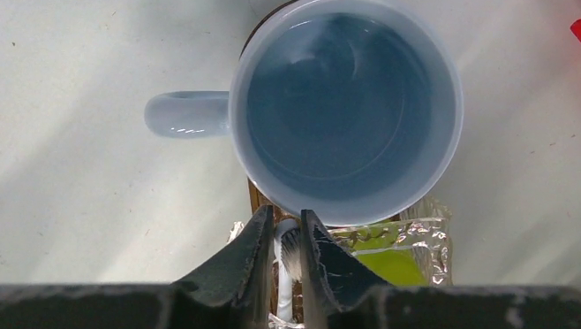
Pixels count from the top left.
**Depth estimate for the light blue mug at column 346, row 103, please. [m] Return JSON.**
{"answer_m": 0.222}

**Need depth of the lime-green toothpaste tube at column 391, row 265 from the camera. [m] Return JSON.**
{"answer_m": 0.166}

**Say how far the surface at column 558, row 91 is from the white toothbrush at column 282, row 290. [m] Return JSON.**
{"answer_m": 0.237}

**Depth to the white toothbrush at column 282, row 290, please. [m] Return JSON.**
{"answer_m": 0.167}

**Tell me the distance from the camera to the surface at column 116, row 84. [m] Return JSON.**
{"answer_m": 0.252}

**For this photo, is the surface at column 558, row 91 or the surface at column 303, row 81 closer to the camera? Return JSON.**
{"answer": "surface at column 303, row 81"}

